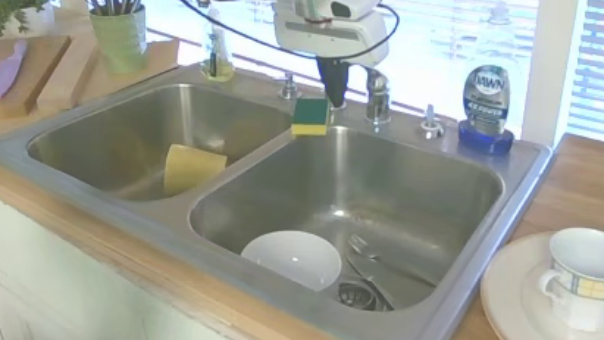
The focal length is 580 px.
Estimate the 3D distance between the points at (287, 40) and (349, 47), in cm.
12.4
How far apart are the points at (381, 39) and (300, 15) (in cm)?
12.2
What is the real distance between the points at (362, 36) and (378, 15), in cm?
4.1
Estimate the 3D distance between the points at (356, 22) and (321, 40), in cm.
8.7
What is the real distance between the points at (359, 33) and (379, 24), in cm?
3.3
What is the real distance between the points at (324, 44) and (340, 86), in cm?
7.6
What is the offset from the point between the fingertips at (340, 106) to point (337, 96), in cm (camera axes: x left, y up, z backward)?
0.6, 1.6, 2.5
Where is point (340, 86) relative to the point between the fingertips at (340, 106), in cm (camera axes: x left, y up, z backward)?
0.2, 3.2, 3.9
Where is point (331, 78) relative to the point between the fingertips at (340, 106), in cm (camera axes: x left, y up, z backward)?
1.6, 4.3, 3.8
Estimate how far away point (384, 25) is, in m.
0.824
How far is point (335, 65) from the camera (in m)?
0.891
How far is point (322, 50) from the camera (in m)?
0.882
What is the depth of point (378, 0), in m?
0.815
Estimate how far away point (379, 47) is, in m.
0.821
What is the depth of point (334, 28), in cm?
84.6
